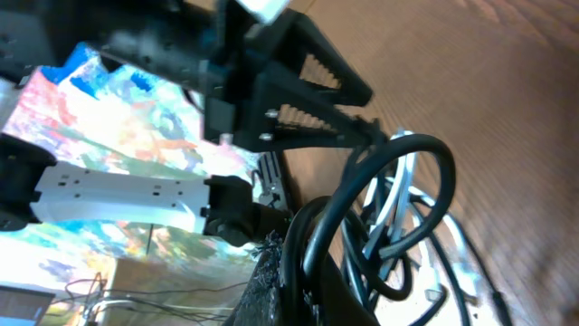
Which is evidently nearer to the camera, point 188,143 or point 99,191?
point 99,191

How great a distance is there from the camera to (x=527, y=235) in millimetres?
260

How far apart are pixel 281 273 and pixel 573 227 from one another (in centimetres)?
28.9

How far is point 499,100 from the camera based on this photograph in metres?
0.320

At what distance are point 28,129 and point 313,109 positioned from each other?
1052 millimetres

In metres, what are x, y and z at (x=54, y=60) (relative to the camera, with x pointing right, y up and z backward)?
(-0.146, 0.064, -0.182)

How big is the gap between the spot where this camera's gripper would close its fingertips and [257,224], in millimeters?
340

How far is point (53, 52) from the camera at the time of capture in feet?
0.583

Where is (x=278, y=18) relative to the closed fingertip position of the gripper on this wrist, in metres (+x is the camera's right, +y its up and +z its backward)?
(-0.005, 0.124, -0.088)

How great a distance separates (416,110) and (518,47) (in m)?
0.125

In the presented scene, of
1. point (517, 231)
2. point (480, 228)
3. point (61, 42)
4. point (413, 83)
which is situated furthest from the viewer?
point (413, 83)

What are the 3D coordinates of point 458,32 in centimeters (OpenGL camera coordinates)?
(23.2, 17.5, -39.4)

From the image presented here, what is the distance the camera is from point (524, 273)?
252 millimetres

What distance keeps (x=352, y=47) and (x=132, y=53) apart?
1.525 ft

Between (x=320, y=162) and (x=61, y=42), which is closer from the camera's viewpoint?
(x=61, y=42)

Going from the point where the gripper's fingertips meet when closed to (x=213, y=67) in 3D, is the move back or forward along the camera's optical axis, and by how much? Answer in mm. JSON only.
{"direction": "forward", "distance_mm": 63}

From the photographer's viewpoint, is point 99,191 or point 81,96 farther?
point 81,96

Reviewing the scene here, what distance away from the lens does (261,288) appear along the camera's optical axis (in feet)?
0.217

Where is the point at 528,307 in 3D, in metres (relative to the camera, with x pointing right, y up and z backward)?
(0.201, -0.121, -0.242)

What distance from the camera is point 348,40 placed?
1.919ft

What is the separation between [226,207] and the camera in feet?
1.287

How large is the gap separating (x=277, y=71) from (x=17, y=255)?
159.0 centimetres

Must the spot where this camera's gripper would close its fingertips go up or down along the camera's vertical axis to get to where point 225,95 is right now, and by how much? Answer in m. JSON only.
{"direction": "up", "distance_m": 0.072}

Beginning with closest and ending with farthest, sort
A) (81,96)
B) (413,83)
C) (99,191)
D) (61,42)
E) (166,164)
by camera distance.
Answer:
1. (61,42)
2. (99,191)
3. (413,83)
4. (81,96)
5. (166,164)

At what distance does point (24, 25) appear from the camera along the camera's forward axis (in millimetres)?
165

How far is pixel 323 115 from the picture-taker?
6.86 inches

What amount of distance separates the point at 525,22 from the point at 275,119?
0.343m
